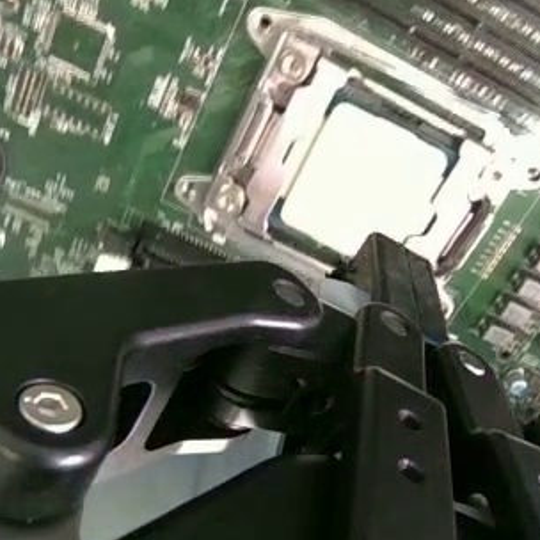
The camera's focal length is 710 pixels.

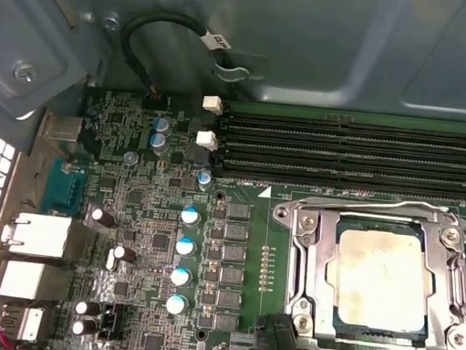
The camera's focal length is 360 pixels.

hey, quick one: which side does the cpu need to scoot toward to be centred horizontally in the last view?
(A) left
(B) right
A
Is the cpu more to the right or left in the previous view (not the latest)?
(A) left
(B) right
B
